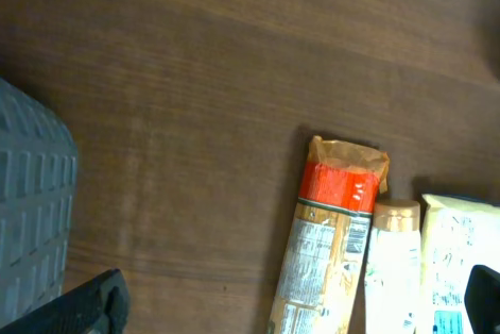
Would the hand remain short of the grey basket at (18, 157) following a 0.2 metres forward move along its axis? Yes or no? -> no
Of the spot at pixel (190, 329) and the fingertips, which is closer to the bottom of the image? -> the spot at pixel (190, 329)
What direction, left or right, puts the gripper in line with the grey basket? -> left
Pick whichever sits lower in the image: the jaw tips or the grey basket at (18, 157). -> the jaw tips
